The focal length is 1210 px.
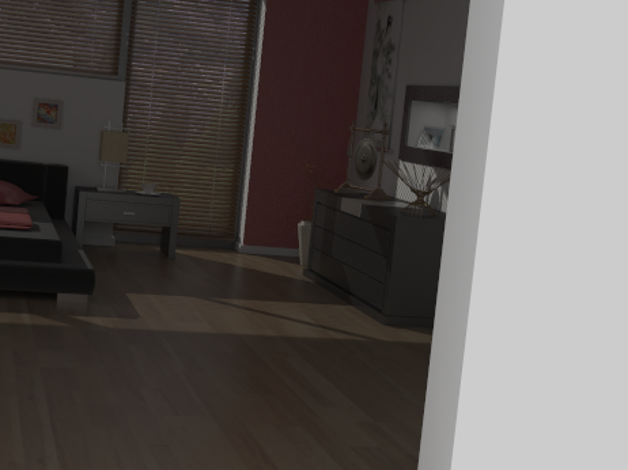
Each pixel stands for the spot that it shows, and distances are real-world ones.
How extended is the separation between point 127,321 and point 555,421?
11.5 ft

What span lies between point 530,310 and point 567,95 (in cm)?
50

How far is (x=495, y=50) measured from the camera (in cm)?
271

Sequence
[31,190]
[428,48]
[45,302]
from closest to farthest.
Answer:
1. [45,302]
2. [428,48]
3. [31,190]

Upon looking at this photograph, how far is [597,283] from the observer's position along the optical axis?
2834 millimetres

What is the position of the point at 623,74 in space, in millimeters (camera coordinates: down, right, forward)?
(-373, 716, 2783)

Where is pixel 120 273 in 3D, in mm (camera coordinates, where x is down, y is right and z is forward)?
(242, -1211, 7545)

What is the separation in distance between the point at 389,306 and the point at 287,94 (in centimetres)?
293

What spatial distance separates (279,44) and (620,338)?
650 centimetres

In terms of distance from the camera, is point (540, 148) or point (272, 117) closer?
point (540, 148)

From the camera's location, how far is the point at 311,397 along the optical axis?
15.8ft

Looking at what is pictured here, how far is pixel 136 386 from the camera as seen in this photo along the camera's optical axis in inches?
185

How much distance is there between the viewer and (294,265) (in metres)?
8.78

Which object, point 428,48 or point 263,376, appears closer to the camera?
point 263,376

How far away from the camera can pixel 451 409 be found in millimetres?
2812

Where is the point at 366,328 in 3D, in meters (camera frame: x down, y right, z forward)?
(0.50, 0.28, 6.51)

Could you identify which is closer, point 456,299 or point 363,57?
point 456,299

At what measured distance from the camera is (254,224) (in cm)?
919

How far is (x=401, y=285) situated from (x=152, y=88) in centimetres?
327

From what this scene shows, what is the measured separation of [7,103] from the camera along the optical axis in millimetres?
8500

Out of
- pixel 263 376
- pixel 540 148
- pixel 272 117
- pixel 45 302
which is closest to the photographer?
pixel 540 148

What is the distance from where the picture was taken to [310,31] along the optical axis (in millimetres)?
9121

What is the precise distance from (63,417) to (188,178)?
202 inches
